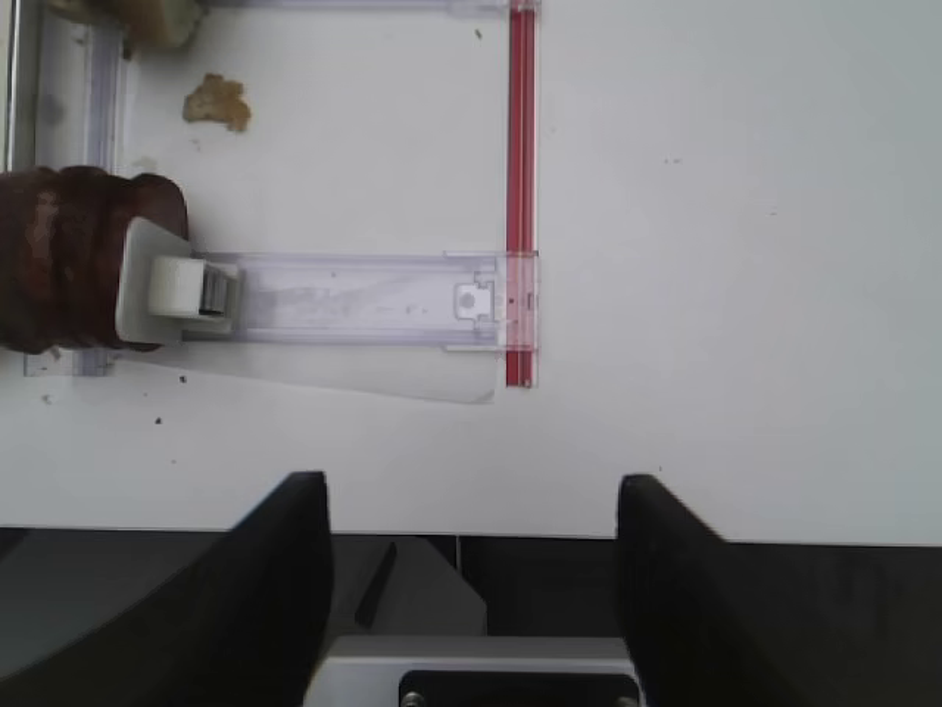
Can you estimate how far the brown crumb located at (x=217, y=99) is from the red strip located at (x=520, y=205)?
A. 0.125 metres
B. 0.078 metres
A
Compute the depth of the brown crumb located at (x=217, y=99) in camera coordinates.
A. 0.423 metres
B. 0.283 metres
B
